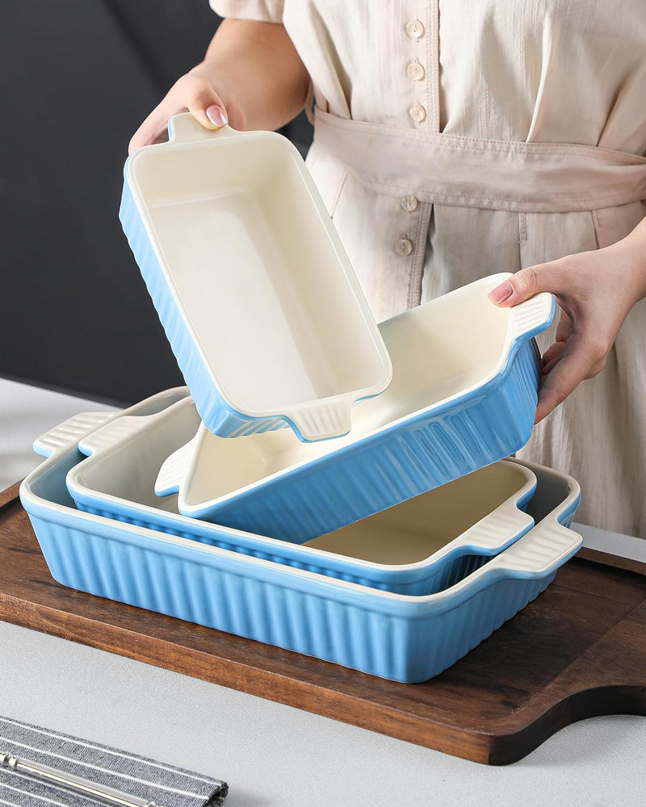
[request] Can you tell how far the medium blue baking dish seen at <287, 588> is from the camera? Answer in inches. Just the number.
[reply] 38.7
